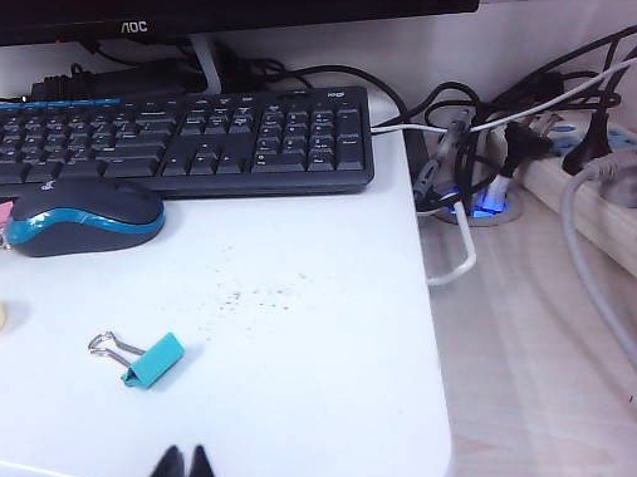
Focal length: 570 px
If you cut the picture in two and binned the half with the blue mouse, which half, left or right, did you bin?
Answer:
Left.
Which way should the blue mouse slide to reach the nearer side edge of the photo, right or left?
Answer:
Left.
